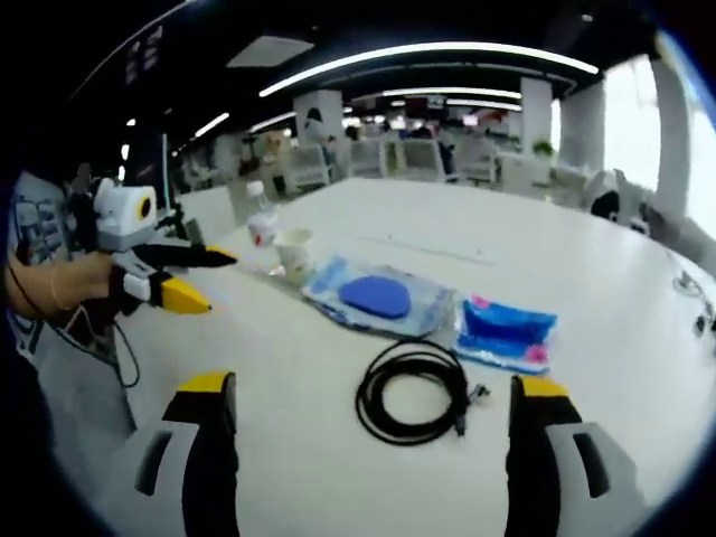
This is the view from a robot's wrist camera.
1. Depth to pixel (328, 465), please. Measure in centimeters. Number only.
16.0
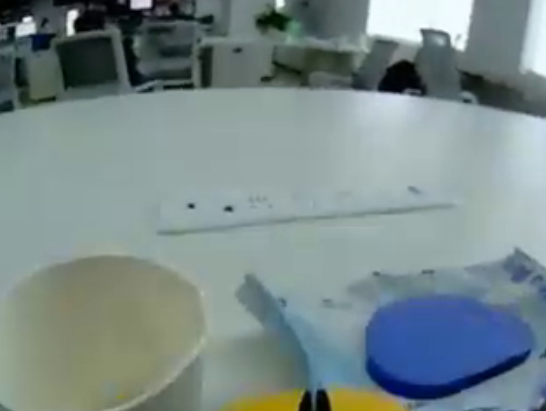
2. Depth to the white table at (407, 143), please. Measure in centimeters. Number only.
53.1
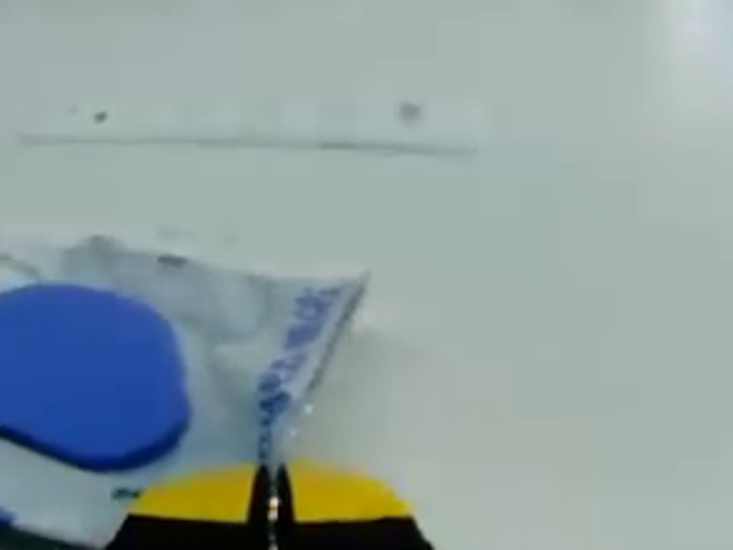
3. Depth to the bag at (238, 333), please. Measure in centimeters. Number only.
15.8
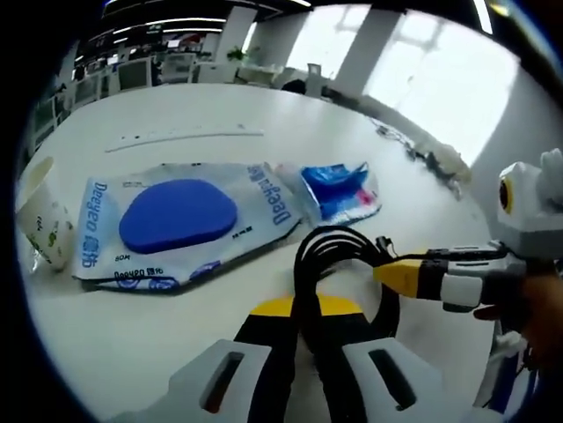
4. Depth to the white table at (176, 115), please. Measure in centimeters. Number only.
28.1
